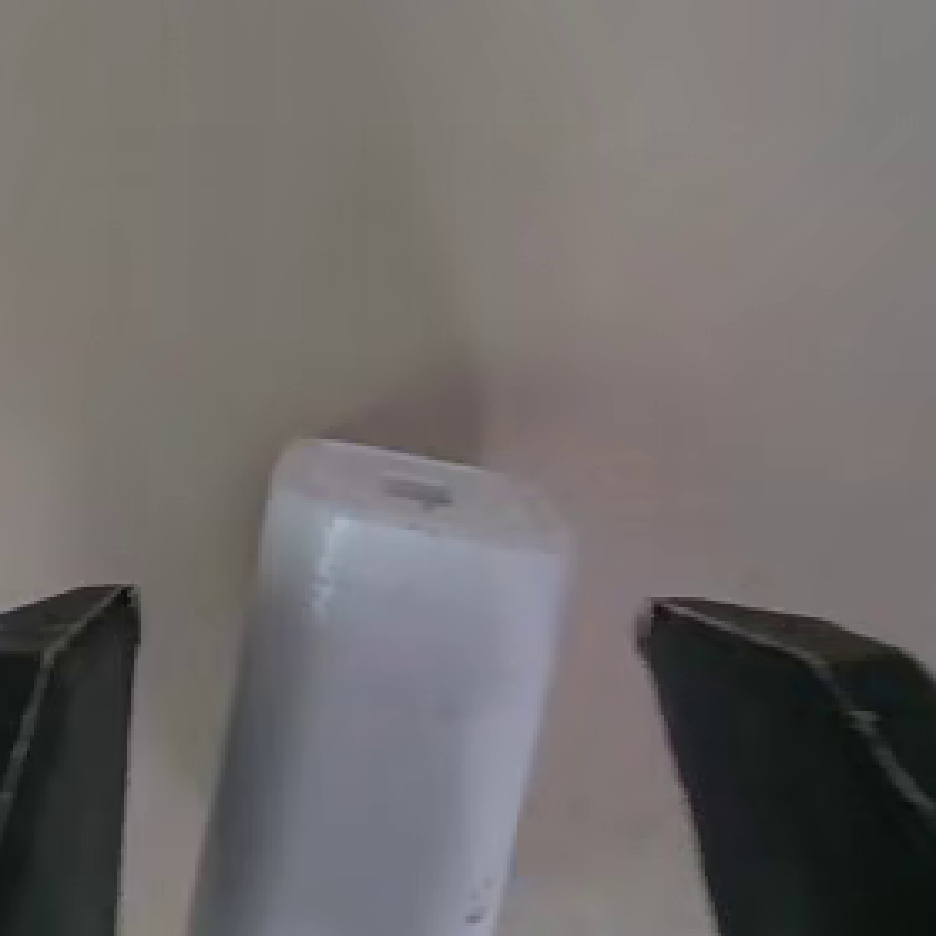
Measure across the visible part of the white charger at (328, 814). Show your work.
True size ≈ 2.4 cm
Edge pixels: (215, 793), (512, 849)
Size in the image = √((512 - 215)² + (849 - 793)²) = 302 px
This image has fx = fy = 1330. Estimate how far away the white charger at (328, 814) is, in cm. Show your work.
Depth = focal length · true size / size in the image = 1330 · 2.4 / 302 = 10.6 cm
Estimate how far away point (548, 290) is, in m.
0.131
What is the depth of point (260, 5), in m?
0.127
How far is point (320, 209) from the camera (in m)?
0.130
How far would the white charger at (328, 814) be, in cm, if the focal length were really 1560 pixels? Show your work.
Depth = focal length · true size / size in the image = 1560 · 2.4 / 302 = 12.4 cm
